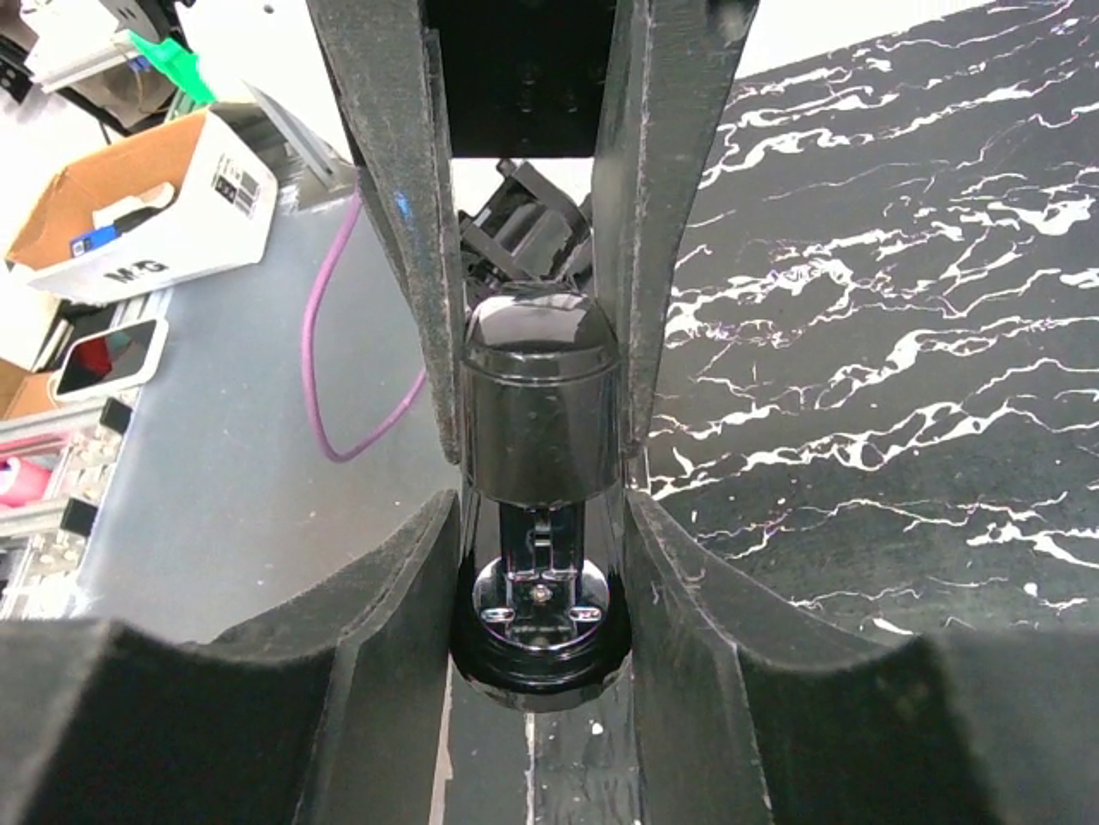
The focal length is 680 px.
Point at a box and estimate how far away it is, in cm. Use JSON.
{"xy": [215, 224], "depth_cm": 67.6}
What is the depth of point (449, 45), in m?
0.135
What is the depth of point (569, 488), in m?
0.119
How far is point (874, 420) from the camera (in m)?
0.419
